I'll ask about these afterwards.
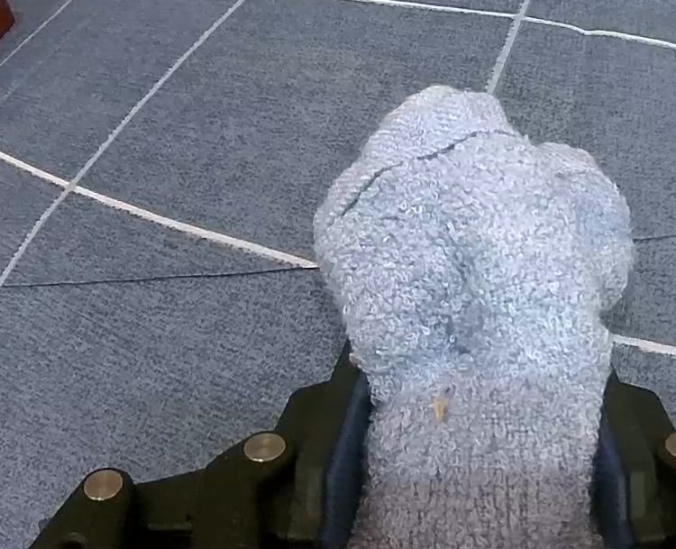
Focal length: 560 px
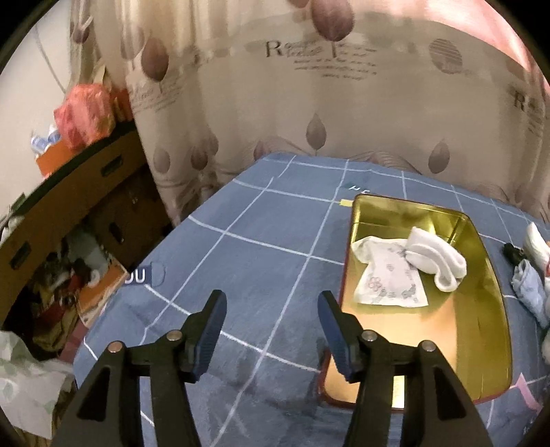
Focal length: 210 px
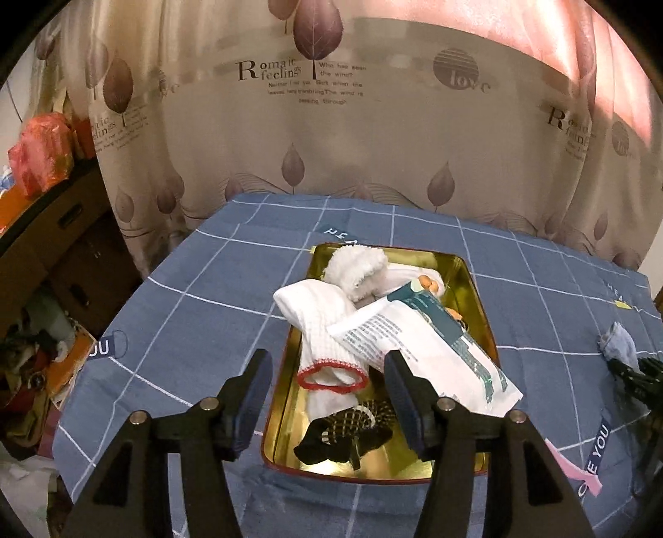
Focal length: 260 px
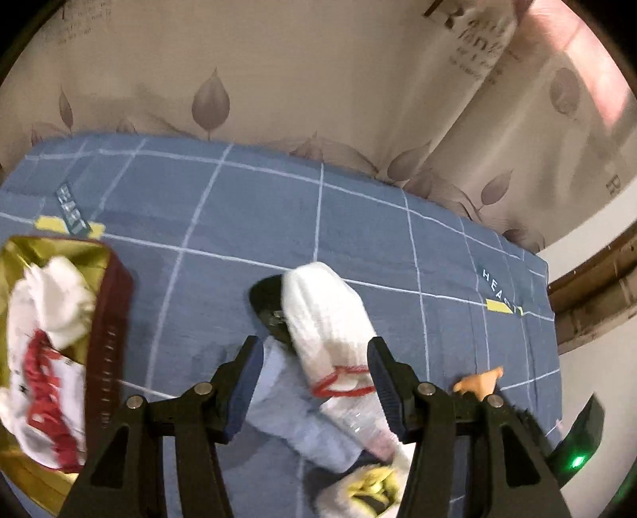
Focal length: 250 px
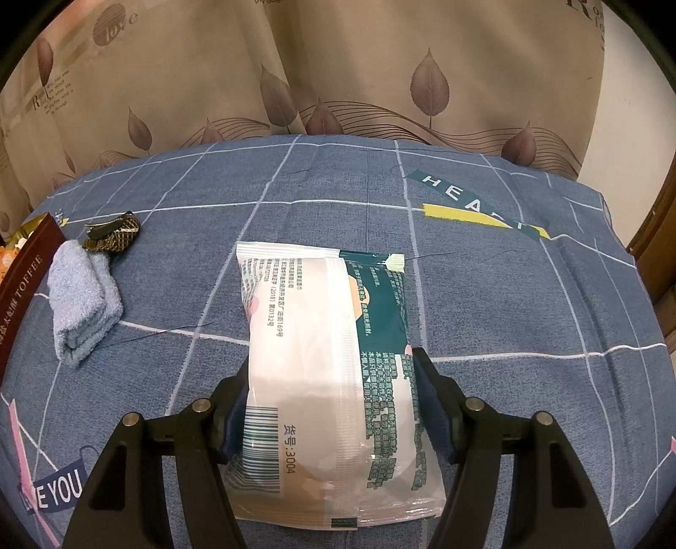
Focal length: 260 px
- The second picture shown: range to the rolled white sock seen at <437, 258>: 6.6 in
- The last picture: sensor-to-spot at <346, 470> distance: 2.8 in
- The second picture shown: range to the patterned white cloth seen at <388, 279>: 7.1 in
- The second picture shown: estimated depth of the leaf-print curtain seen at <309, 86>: 13.8 in
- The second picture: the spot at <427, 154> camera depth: 13.1 in
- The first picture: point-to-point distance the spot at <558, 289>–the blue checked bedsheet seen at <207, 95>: 6.0 in
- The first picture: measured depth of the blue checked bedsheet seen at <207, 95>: 7.6 in
